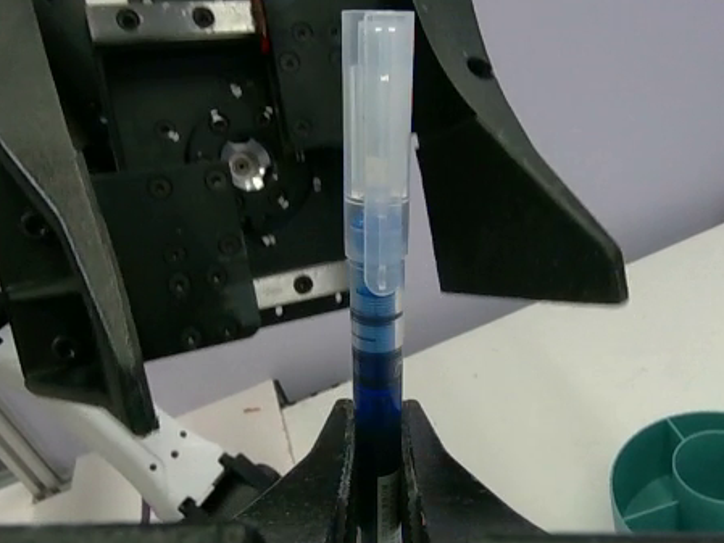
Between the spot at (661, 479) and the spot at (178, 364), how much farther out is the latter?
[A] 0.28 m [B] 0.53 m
A

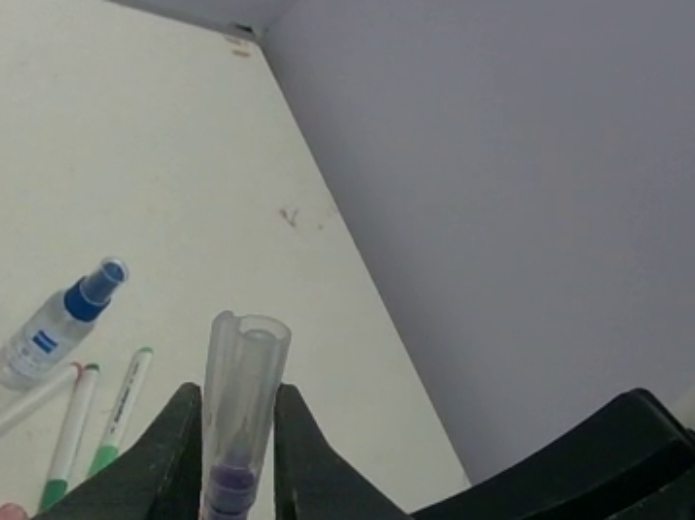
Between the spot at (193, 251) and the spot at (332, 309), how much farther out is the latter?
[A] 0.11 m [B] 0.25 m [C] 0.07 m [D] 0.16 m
A

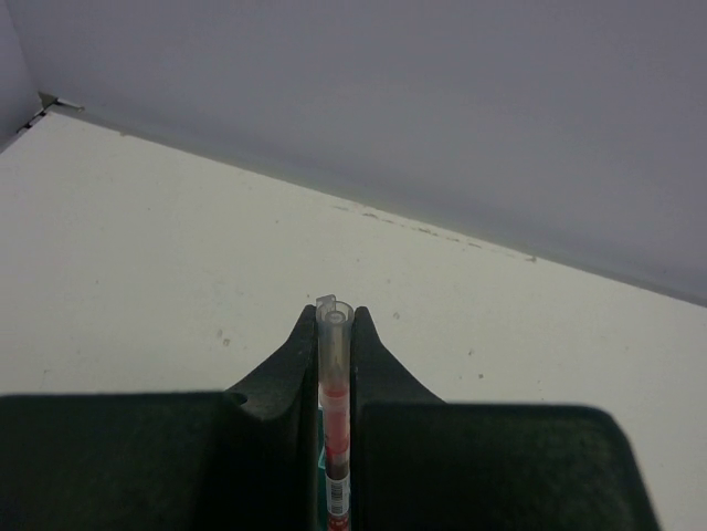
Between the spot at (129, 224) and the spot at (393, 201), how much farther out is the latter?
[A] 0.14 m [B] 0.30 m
A

